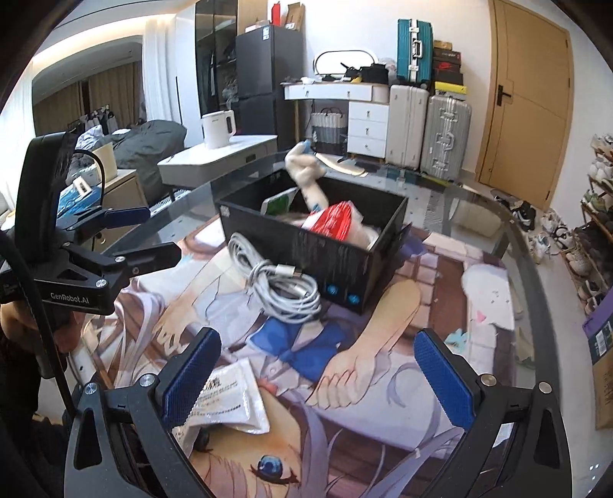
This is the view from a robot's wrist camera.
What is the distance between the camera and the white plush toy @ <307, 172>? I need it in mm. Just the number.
258
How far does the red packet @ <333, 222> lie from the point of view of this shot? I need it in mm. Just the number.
199
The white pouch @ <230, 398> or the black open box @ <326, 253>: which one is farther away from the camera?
black open box
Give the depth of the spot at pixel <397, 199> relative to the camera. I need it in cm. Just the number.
24.6
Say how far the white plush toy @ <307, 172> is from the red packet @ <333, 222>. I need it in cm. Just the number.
9.6
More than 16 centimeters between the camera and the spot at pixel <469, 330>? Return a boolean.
True
